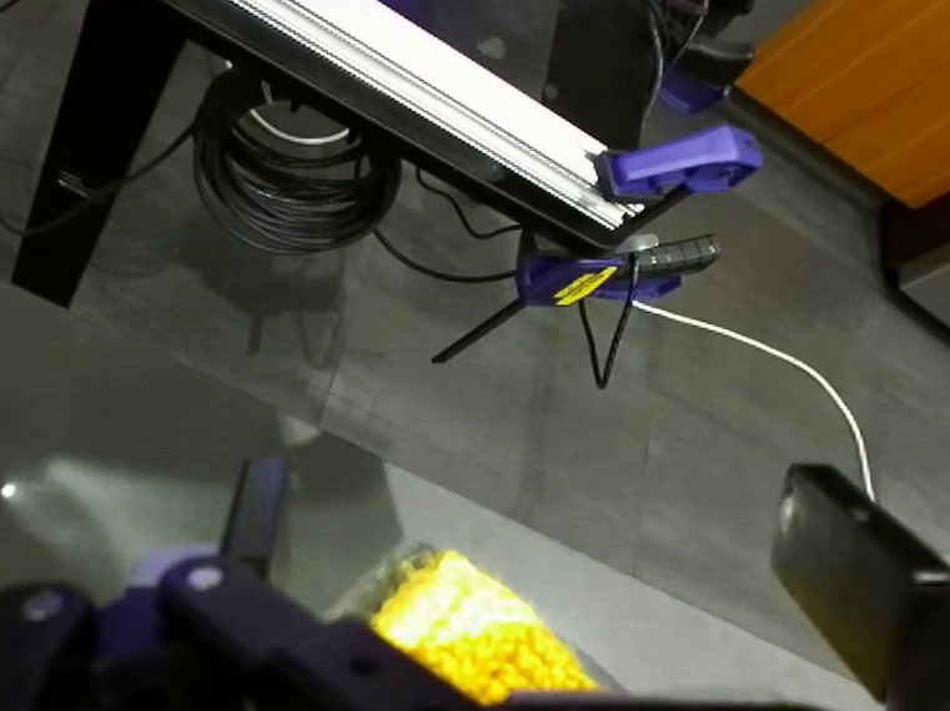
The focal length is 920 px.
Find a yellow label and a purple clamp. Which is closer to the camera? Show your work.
Yellow label: at (588, 281), depth ≈ 58.4 cm
Purple clamp: at (710, 159), depth ≈ 45.2 cm
Compare the depths: 45.2 < 58.4
Closer: purple clamp
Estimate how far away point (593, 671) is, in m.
0.309
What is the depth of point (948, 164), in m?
2.024
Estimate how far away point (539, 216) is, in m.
0.502
